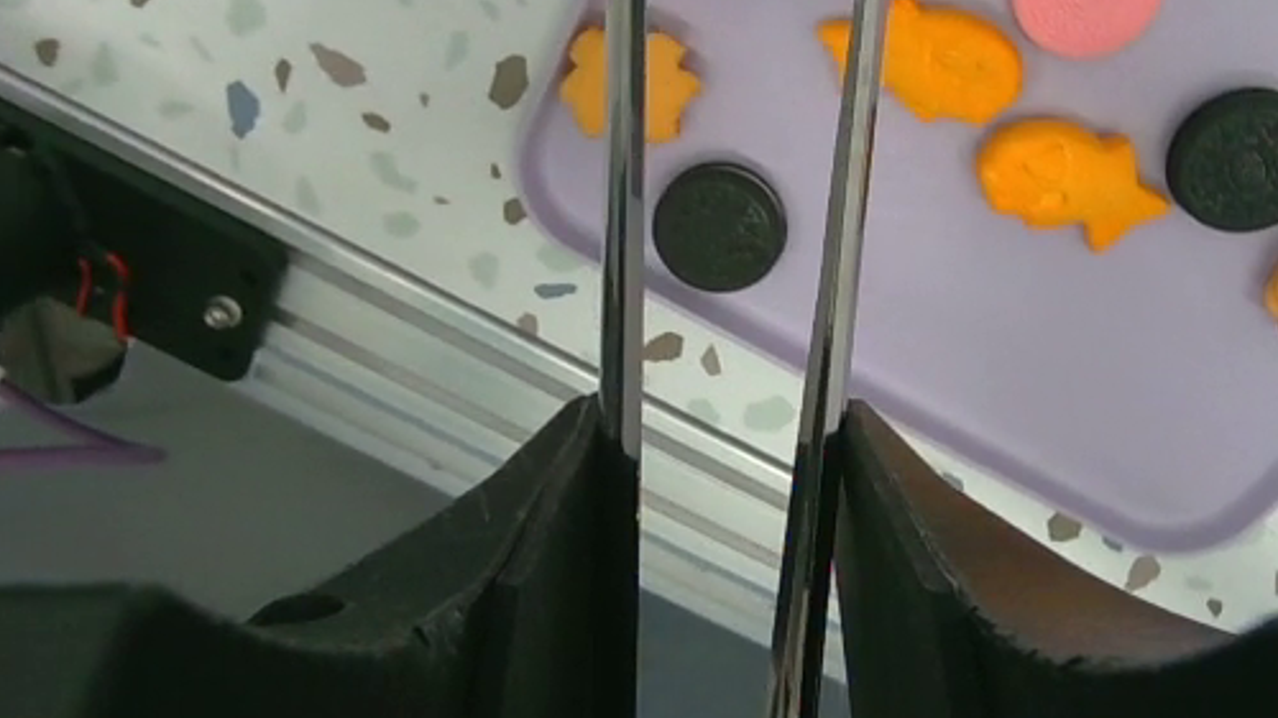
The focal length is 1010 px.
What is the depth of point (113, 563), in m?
0.478
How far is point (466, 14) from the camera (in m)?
0.335
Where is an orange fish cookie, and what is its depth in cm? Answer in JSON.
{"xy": [1049, 172], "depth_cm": 31.6}
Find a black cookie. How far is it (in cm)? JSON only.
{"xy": [1248, 164], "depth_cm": 31.1}
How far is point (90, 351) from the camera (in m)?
0.414
